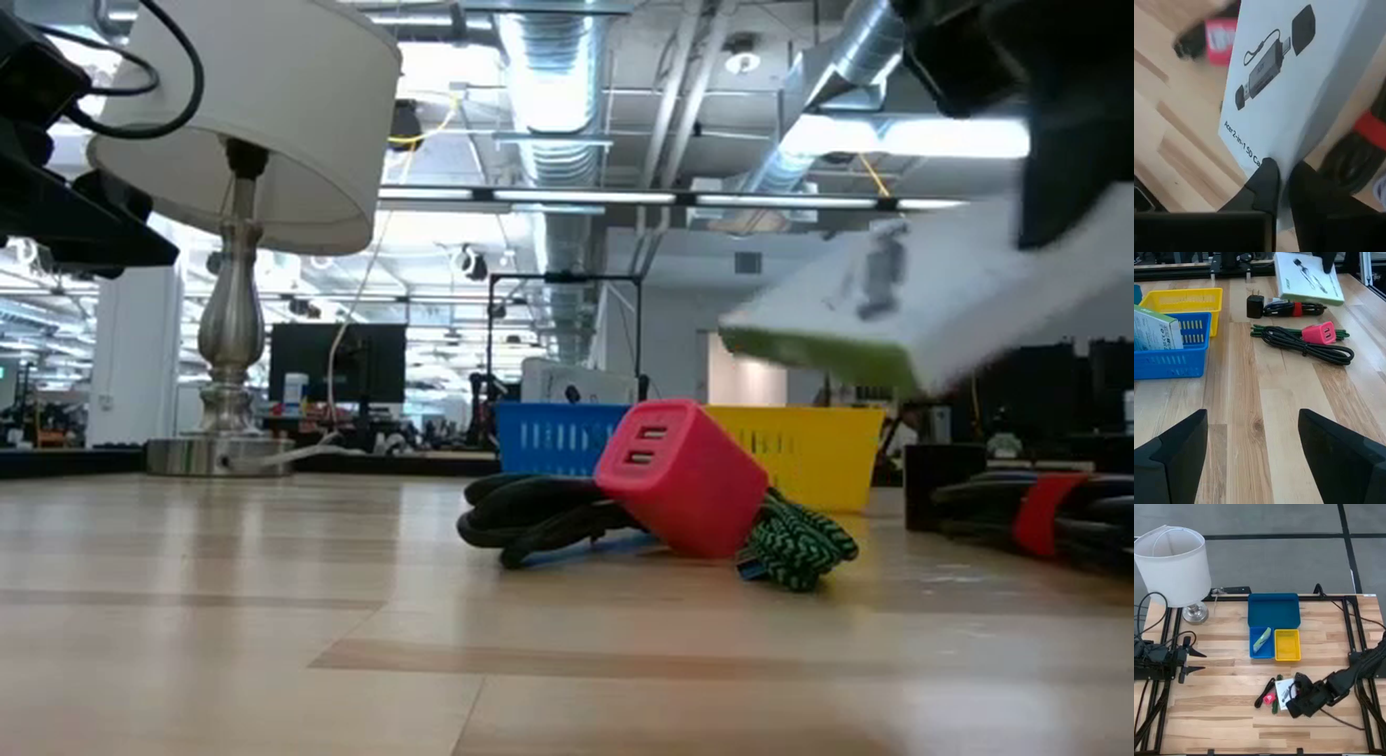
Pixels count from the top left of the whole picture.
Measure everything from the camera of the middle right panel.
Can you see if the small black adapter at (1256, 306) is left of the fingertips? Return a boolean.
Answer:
False
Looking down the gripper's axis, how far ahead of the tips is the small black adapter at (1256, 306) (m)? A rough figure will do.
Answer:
0.40 meters from the fingertips.
